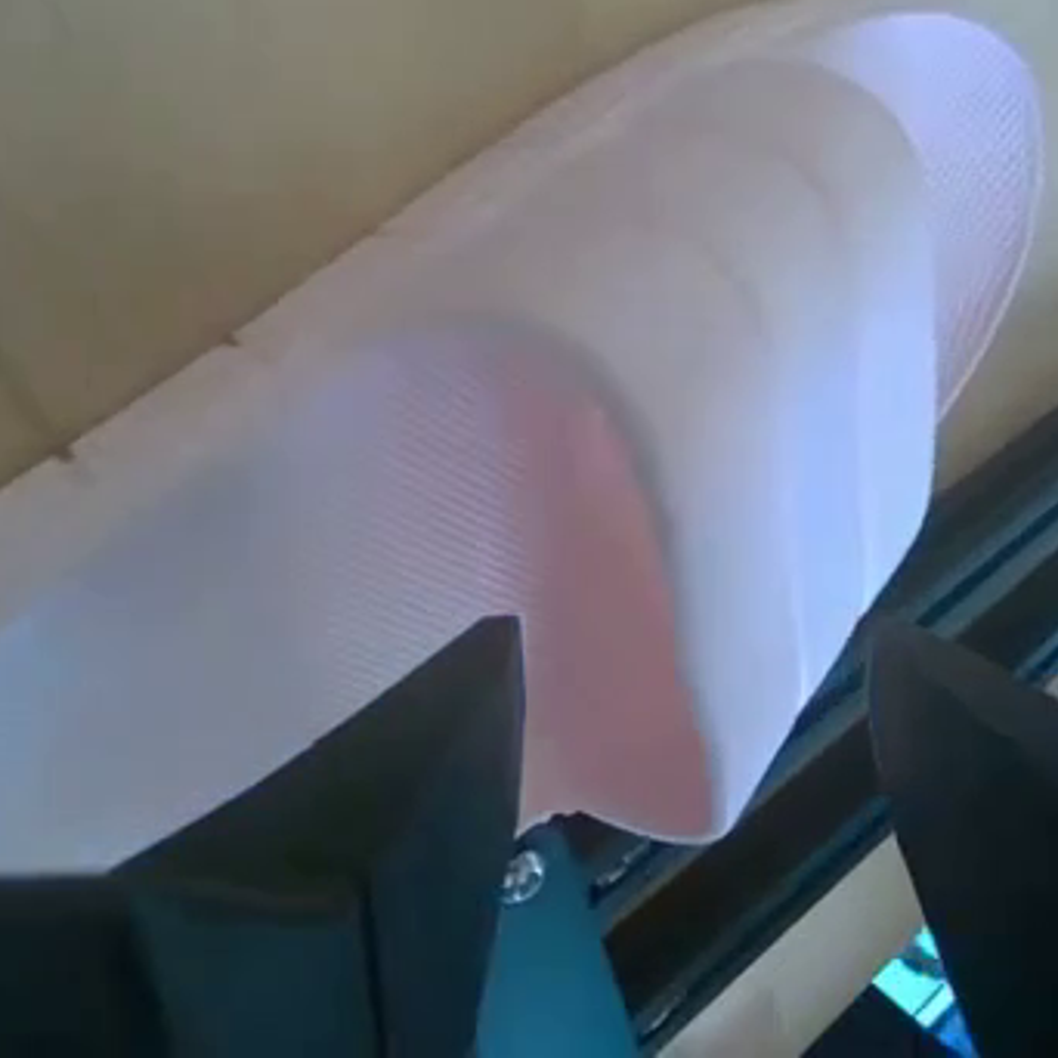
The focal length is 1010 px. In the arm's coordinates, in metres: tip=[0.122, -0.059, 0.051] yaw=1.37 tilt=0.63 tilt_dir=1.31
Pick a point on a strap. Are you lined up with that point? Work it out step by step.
Strap: pixel (657, 533)
Where the gripper would land if lowered straight down: (496, 522)
Gap right in the picture ≈ 0.013 m
Gap up in the picture ≈ 0.003 m
Picture right, in the arm's axes = (cos(yaw), sin(yaw)) = (cos(1.37), sin(1.37)) = (0.199, 0.980)
Picture up, in the arm's axes = (-sin(yaw), cos(yaw)) = (-0.980, 0.199)
Move = gap right × picture right + gap up × picture up = 0.013 × (0.199, 0.980) + 0.003 × (-0.980, 0.199) = (0.000, 0.013) m
New position = tip + move = (0.122, -0.059) + (0.000, 0.013) = (0.122, -0.046) m
Distance to move = √(0.000² + 0.013²) = 0.013 m
Lined up (within 0.02 m)? 0.013 < 0.02, so yes
